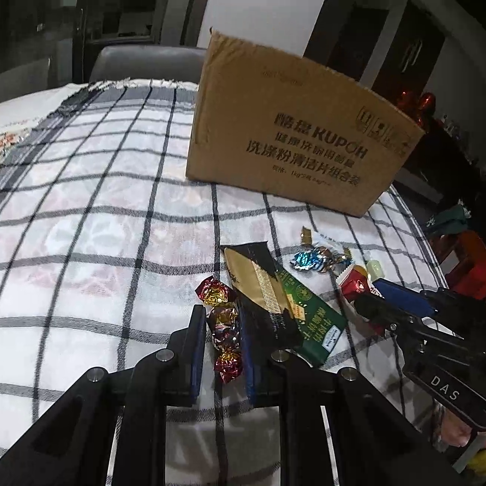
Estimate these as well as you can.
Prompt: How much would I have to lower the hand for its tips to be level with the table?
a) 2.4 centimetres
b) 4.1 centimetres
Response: a)

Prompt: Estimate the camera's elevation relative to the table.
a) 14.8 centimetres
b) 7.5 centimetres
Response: a)

